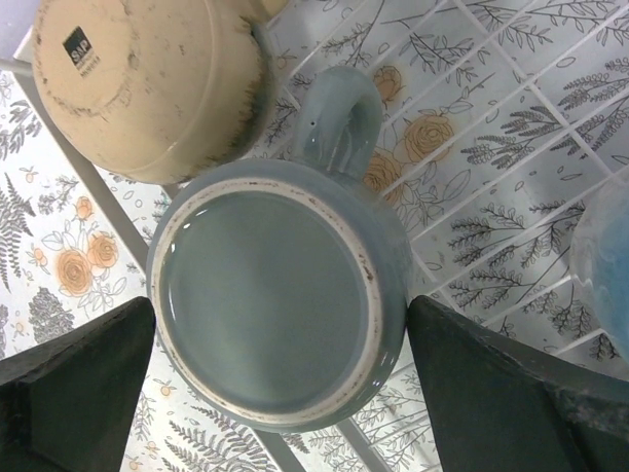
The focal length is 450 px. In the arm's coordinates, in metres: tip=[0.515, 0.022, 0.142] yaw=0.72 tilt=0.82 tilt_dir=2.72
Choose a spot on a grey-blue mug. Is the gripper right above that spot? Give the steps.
Grey-blue mug: at (280, 254)
Where the gripper would land: (280, 306)
Error right in the picture: about 0.004 m
Error up in the picture: about 0.020 m
Picture right, in the arm's axes = (cos(yaw), sin(yaw)) = (cos(0.72), sin(0.72)) = (0.752, 0.659)
Picture up, in the arm's axes = (-sin(yaw), cos(yaw)) = (-0.659, 0.752)
Move = error right * picture right + error up * picture up = 0.004 * (0.752, 0.659) + 0.020 * (-0.659, 0.752) = (-0.010, 0.018) m
New position = tip + move = (0.515, 0.022) + (-0.010, 0.018) = (0.505, 0.040) m
Length of the move = sqrt((-0.010)^2 + 0.018^2) = 0.021 m
Lined up (within 0.02 m)? 0.021 >= 0.02, so no
